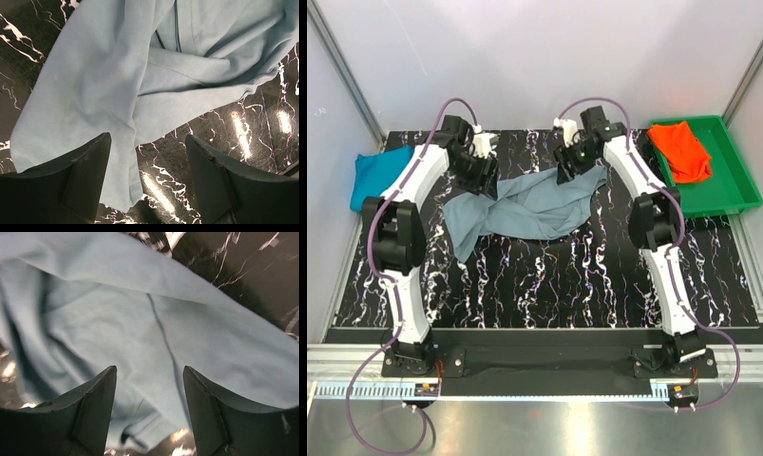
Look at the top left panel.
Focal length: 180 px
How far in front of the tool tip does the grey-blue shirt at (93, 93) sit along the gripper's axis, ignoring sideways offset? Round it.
6 centimeters.
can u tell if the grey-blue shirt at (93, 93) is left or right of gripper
Left.
